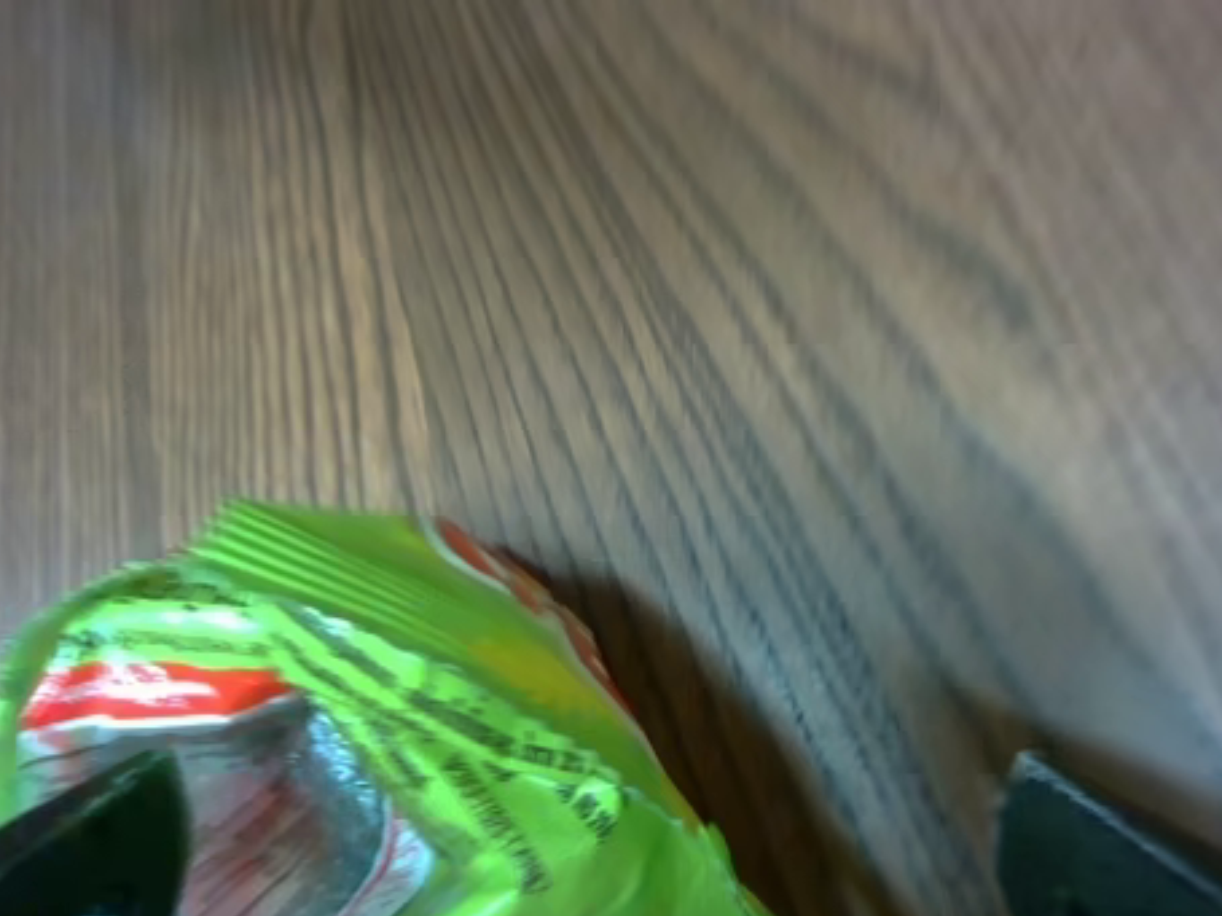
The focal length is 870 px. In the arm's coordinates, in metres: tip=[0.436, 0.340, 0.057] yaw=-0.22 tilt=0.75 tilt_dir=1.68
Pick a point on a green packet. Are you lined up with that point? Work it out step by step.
Green packet: pixel (444, 815)
Where the gripper would land if it went straight down: (610, 792)
Offset right in the picture: about -0.019 m
Offset up in the picture: about -0.002 m
Picture right, in the arm's axes = (cos(yaw), sin(yaw)) = (cos(-0.22), sin(-0.22)) = (0.976, -0.218)
Picture up, in the arm's axes = (-sin(yaw), cos(yaw)) = (0.218, 0.976)
Move = offset right * picture right + offset up * picture up = -0.019 * (0.976, -0.218) + (-0.002) * (0.218, 0.976) = (-0.019, 0.002) m
New position = tip + move = (0.436, 0.340) + (-0.019, 0.002) = (0.417, 0.342) m
Distance to move = sqrt((-0.019)^2 + 0.002^2) = 0.019 m
Lined up (within 0.02 m)? 0.019 < 0.02, so yes
